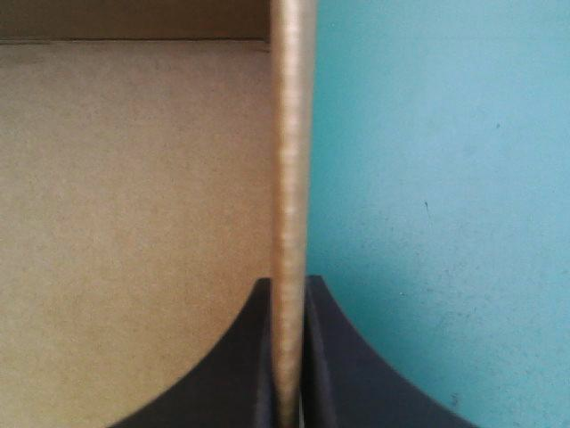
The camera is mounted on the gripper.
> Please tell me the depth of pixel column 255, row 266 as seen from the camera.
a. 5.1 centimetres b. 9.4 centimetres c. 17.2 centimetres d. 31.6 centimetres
c.
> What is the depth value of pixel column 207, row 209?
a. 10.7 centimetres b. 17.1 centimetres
b.
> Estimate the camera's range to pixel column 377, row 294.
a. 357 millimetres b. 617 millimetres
a.
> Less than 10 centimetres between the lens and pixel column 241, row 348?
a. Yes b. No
a.
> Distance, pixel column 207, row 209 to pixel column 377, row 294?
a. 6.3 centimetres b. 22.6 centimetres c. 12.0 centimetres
b.
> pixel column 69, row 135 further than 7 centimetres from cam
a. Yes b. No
a.
